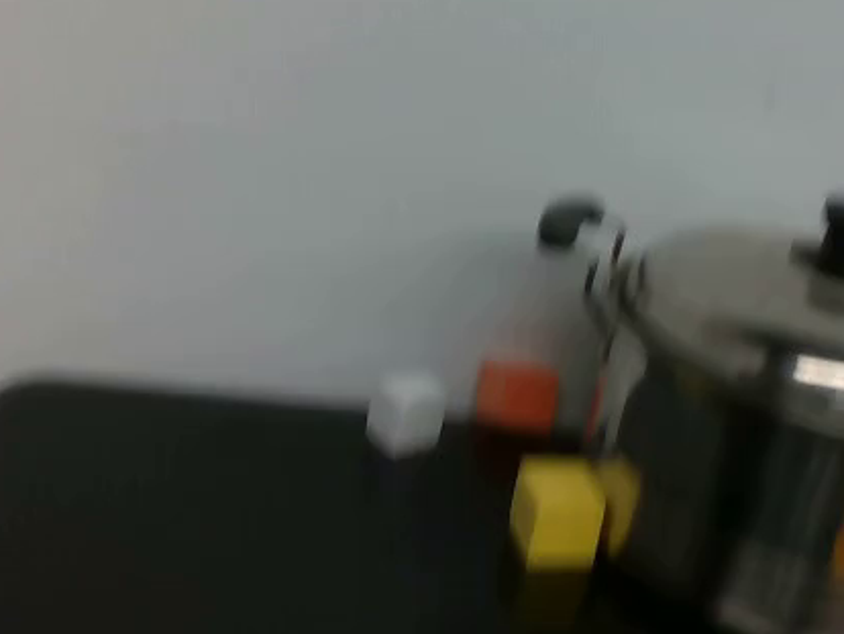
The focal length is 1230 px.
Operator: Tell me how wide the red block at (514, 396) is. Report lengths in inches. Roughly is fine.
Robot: 2 in
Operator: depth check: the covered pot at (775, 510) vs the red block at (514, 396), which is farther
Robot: The red block
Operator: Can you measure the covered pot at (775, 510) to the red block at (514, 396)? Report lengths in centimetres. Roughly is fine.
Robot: 23 cm
